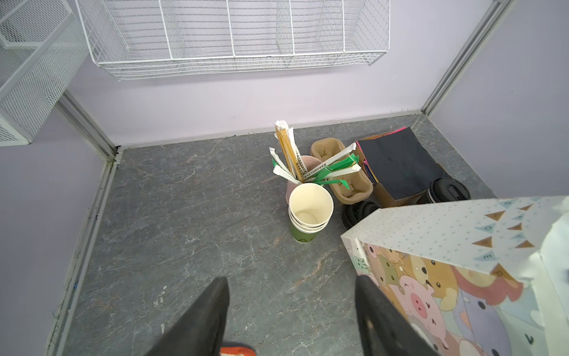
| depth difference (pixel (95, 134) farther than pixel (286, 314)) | 0.169 metres |
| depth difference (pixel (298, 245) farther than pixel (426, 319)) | 0.247 metres |
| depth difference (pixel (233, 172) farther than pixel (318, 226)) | 0.224 metres |
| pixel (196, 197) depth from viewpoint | 0.548 metres |
